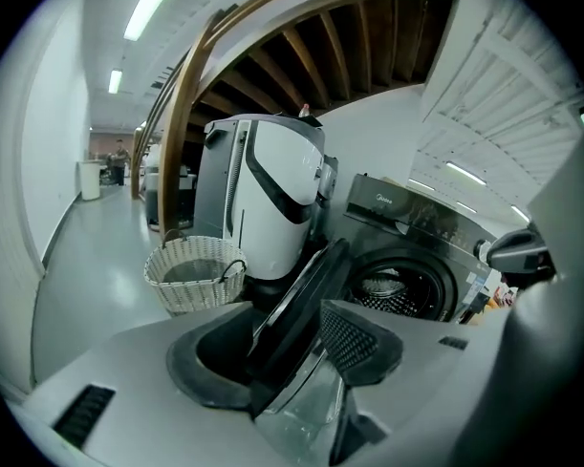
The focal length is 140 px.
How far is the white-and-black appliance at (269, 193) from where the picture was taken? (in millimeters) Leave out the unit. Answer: 612
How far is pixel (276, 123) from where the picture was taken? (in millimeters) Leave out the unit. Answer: 528
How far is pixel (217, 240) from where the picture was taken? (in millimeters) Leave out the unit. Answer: 717
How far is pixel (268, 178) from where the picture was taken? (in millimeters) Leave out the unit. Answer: 598
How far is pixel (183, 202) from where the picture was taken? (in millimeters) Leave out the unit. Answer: 1326
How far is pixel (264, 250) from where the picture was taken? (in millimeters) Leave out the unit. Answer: 696
